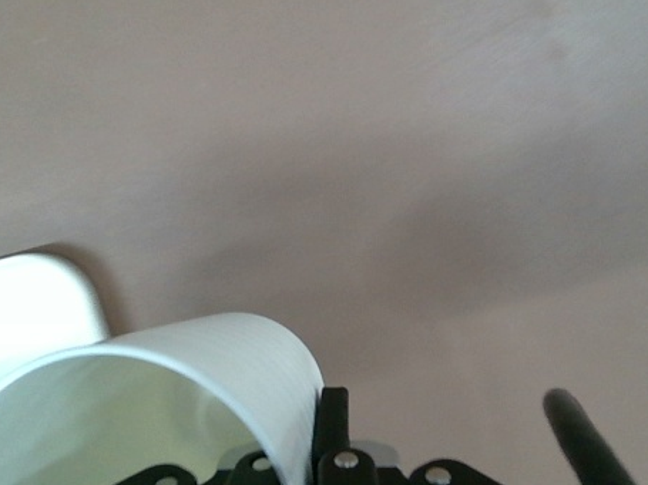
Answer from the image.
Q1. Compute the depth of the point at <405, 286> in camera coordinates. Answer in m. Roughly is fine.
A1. 0.28

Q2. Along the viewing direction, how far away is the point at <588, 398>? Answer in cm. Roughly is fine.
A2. 28

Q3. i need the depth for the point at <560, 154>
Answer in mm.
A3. 254

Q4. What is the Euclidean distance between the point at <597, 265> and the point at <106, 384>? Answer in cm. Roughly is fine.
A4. 22

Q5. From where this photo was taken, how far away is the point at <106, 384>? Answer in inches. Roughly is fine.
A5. 6

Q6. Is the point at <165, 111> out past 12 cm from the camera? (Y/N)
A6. Y

